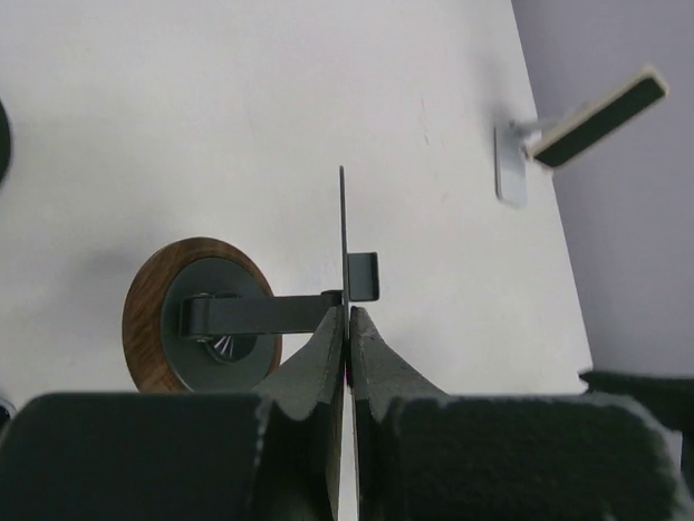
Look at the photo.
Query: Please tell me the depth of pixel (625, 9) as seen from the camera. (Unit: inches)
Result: Pixel (625, 9) sits about 24.1 inches away.
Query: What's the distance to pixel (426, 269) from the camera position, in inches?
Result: Looks like 18.4 inches.
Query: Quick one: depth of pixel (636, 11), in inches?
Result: About 23.7 inches.
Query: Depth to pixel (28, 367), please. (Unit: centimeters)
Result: The camera is 24.3 centimeters from pixel (28, 367).
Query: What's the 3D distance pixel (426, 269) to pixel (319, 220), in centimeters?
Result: Looks like 14.4 centimeters.
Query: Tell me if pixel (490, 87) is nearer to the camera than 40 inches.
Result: yes
